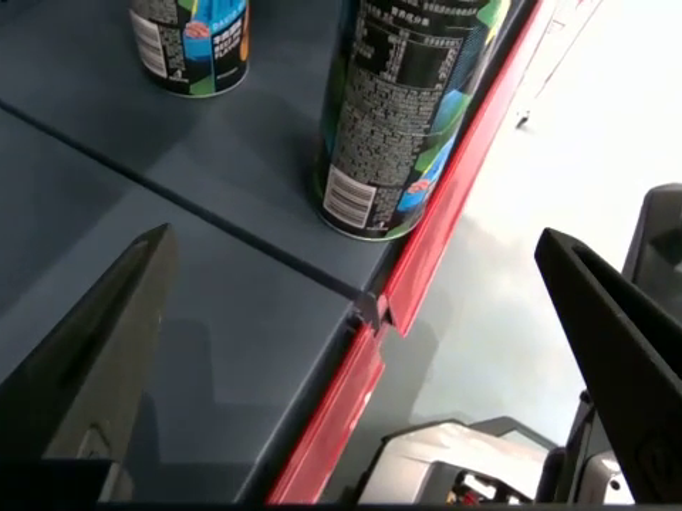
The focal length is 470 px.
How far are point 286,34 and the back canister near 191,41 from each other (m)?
approximately 0.095 metres

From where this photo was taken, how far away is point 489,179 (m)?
approximately 1.568 metres

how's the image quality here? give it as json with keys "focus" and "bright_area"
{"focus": "a bit soft", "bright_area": "the floor at the upper right"}

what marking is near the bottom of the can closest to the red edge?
there's a white barcode with dark stripes near its bottom.

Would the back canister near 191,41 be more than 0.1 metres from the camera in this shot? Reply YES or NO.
YES

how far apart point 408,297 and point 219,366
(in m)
approximately 0.111 metres

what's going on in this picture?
two dark printed cans stand on a grey panelled surface with a red edge, seen between the dark fingers of a gripper, with a pale floor and some equipment off to the right.

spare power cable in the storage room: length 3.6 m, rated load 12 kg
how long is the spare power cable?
the spare power cable is 3.6 m long.

